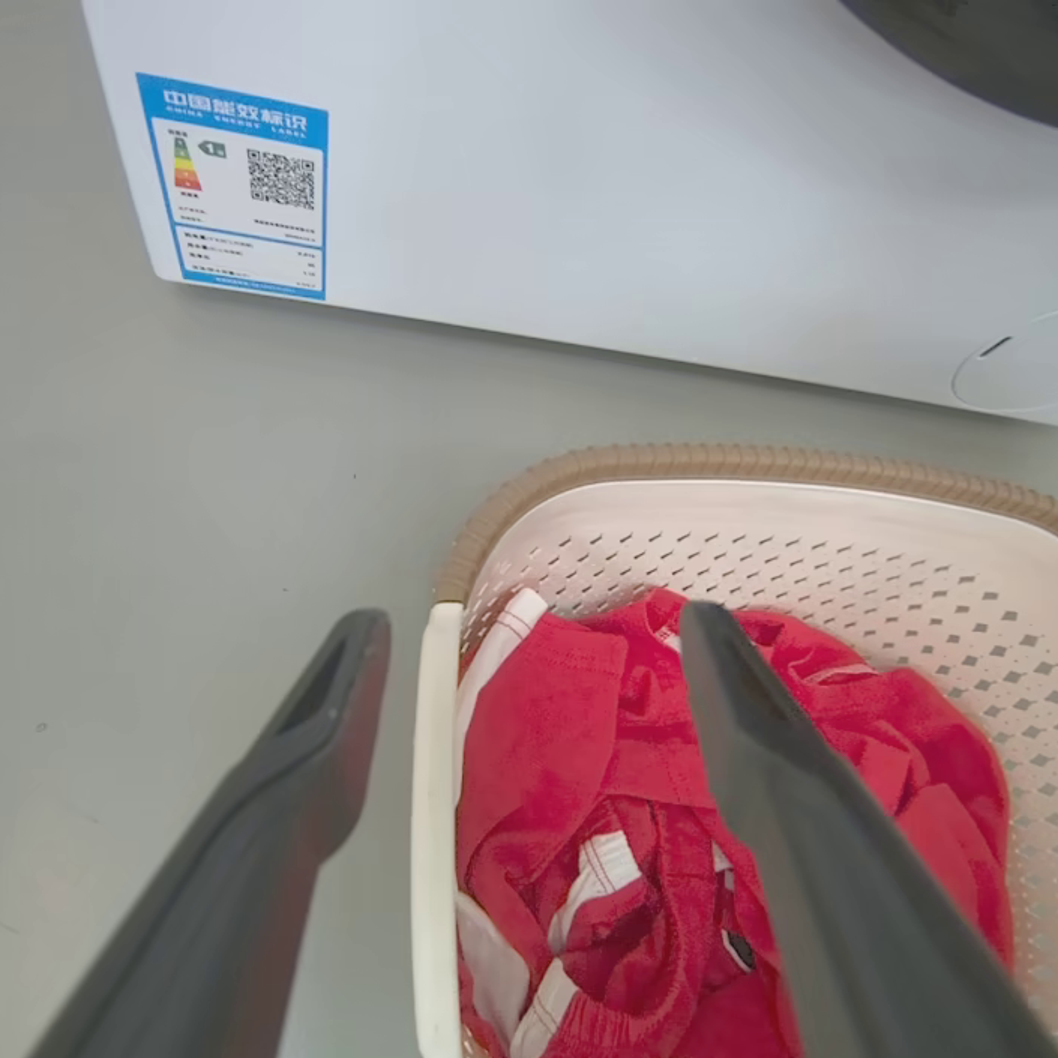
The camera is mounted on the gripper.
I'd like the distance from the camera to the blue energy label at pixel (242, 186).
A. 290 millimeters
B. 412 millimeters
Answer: A
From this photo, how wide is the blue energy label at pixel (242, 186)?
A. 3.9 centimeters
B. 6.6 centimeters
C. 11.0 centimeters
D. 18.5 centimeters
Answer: B
